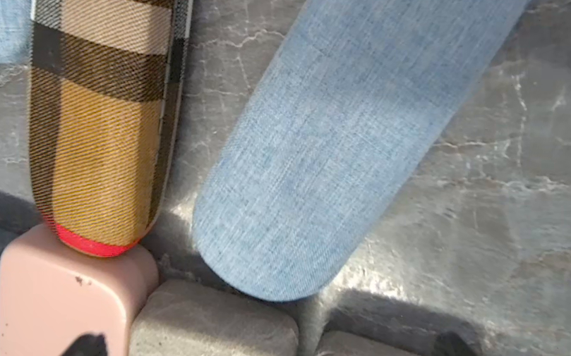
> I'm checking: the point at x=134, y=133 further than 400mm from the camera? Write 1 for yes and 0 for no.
0
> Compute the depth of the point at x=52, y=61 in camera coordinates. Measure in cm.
About 17.1cm from the camera.
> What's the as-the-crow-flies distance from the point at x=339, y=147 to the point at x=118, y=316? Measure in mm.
About 112mm, straight-line.
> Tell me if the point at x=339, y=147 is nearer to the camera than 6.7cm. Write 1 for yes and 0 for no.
0
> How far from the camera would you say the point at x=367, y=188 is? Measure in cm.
16.3cm or so.
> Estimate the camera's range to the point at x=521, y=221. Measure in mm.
The point at x=521, y=221 sits about 179mm away.
